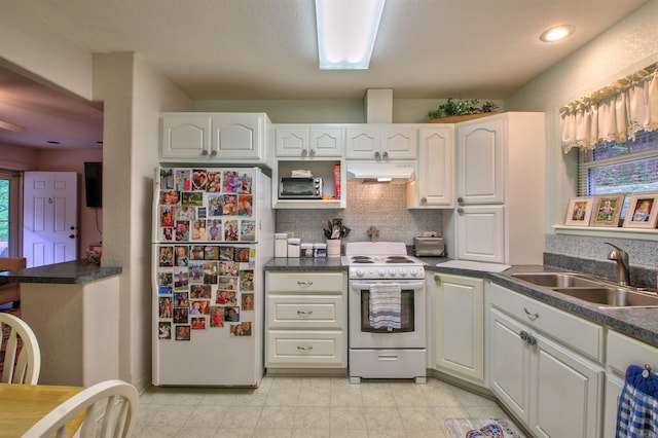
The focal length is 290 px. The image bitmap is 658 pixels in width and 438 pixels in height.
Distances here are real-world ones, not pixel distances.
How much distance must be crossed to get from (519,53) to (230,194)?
2394 millimetres

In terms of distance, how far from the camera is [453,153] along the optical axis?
261 cm

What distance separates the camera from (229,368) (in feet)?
7.10

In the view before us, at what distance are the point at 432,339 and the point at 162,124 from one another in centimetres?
280

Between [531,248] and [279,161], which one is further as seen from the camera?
[279,161]

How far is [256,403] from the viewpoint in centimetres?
205

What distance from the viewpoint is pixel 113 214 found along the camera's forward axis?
208 centimetres

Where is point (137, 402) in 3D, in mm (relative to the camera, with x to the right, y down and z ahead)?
(-484, 464, 726)

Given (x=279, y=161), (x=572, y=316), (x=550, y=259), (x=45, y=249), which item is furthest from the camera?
(x=45, y=249)

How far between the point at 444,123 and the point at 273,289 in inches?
83.2

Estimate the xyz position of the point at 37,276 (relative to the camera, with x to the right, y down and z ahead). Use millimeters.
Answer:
(-1784, 349, 1759)

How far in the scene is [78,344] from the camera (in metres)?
1.79

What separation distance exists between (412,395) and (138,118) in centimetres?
289

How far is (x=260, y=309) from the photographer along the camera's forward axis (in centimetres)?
226

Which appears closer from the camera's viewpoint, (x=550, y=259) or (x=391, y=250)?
(x=550, y=259)

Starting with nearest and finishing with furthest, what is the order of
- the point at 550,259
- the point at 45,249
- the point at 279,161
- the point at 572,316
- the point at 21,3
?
1. the point at 572,316
2. the point at 21,3
3. the point at 550,259
4. the point at 279,161
5. the point at 45,249

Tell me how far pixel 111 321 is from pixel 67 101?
2.27 m

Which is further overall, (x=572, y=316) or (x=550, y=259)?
(x=550, y=259)

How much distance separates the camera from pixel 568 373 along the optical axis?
1354mm

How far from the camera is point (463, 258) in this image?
99.9 inches

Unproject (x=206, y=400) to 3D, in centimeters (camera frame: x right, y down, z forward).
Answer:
(-90, 133, 210)

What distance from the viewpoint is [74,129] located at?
374 centimetres

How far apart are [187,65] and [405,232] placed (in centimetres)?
245
